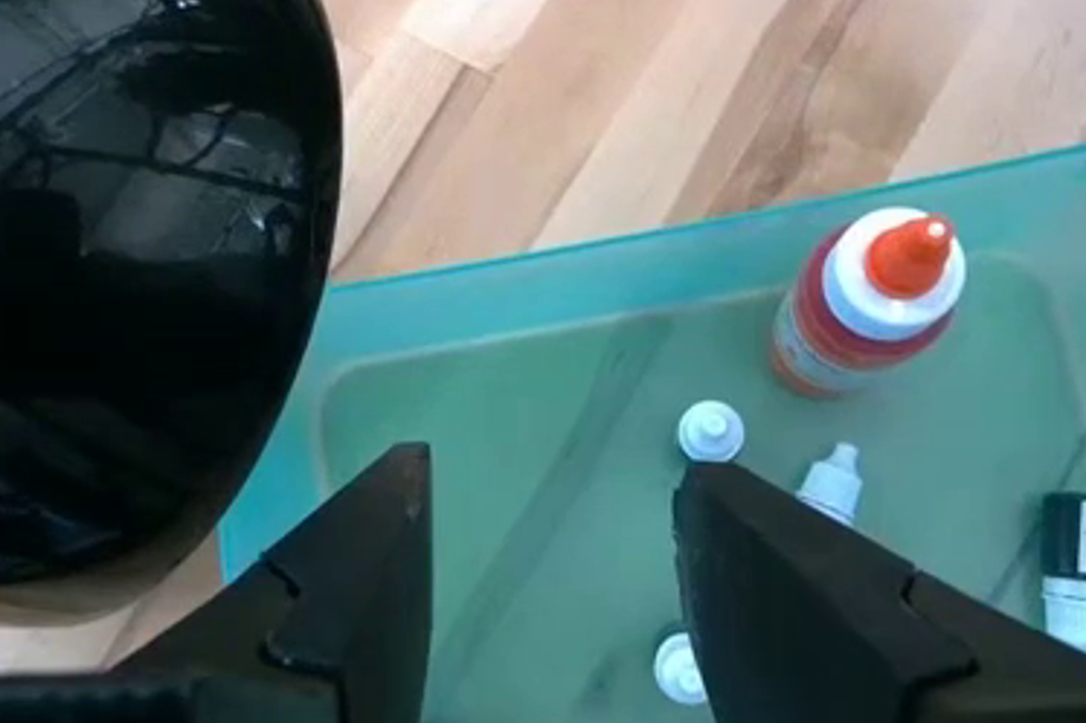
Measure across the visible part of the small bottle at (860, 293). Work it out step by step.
True span ≈ 3.3 cm
Edges: (826, 238), (902, 361)
Apparent span = √((902 − 826)² + (361 − 238)²) = 145 px
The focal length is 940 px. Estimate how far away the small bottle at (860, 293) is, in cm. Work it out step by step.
Distance = focal length × true span / apparent span = 940 × 3.3 / 145 = 21.4 cm
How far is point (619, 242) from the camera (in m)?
0.278
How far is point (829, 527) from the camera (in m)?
0.085
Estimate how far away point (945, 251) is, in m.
0.195
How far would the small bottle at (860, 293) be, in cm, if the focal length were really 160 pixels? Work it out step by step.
Distance = focal length × true span / apparent span = 160 × 3.3 / 145 = 3.6 cm
